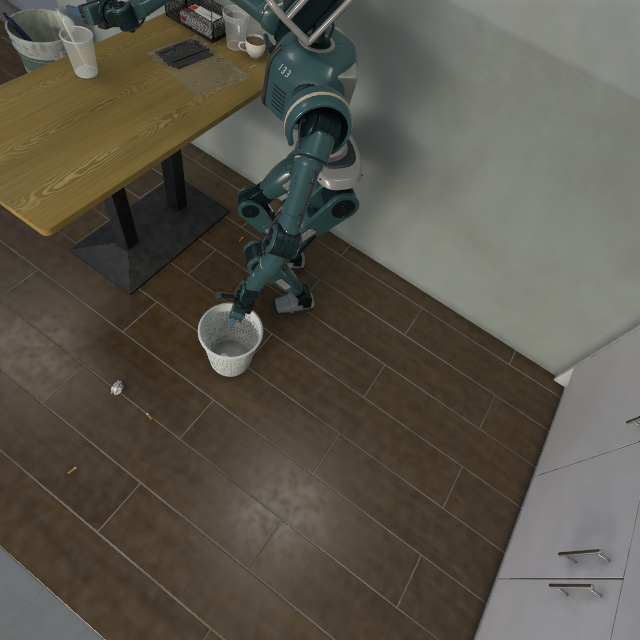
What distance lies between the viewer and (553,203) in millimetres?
1636

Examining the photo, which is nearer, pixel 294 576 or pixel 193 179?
pixel 294 576

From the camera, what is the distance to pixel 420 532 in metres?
1.739

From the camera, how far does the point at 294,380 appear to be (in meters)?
1.964

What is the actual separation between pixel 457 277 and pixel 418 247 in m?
0.238

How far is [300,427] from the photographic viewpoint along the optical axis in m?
1.863

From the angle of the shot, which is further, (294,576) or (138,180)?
(138,180)

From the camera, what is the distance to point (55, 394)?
175.4 cm

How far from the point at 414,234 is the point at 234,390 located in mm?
1104

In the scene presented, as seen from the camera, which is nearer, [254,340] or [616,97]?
[616,97]

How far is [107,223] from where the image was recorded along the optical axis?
2189 mm

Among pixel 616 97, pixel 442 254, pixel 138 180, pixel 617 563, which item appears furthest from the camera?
pixel 138 180

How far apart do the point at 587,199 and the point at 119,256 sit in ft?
6.402

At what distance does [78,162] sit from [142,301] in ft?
2.478

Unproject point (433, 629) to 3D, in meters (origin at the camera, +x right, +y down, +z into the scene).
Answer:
(0.406, 1.106, 1.583)

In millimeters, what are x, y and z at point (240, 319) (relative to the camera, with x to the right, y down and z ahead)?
(-276, -2, 1536)

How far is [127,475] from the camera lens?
1.655 metres

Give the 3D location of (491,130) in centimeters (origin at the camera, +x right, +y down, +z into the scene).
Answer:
(61.3, -67.7, 158.2)

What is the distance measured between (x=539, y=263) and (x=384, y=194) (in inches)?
28.94

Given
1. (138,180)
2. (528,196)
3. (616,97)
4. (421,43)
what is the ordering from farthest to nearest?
(138,180) → (528,196) → (421,43) → (616,97)

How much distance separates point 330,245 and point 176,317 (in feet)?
2.930

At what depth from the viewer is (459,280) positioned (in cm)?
215.3

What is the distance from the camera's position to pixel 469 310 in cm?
225.3
